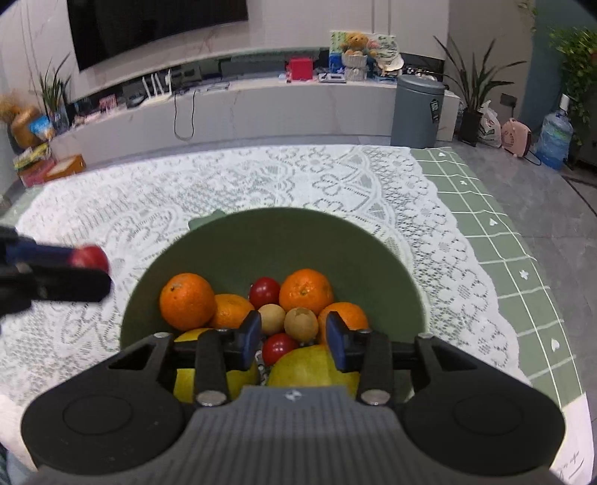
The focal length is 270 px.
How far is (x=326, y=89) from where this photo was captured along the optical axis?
1.300 metres

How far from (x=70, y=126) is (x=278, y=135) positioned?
163.7 cm

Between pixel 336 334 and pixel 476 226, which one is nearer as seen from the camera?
pixel 336 334

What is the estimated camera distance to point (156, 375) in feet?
0.204

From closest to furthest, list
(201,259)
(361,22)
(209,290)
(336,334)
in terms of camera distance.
(336,334) → (209,290) → (201,259) → (361,22)

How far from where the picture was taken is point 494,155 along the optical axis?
1394mm

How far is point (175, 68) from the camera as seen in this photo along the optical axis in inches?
54.01

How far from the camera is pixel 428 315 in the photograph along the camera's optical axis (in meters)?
0.242

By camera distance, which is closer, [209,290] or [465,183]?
[209,290]

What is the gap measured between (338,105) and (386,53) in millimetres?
480

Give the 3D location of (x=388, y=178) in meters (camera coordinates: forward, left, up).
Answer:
(0.411, -0.149, 0.114)

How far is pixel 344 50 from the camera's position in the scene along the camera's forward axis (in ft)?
4.274

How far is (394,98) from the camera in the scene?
1.296 meters

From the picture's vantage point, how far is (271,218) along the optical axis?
0.768 ft

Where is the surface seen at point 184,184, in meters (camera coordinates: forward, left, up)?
(0.430, 0.181, 0.111)

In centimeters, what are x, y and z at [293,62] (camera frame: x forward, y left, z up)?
(130.1, 0.3, 104.9)

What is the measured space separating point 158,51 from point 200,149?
76.3 cm

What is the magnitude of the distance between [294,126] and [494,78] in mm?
1386

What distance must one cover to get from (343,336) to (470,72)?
1.938 metres

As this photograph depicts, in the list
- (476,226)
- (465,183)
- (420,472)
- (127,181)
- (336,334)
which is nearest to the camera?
(420,472)

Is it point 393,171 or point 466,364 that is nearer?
point 466,364

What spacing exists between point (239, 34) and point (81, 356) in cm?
172.5

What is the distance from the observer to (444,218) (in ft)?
1.118
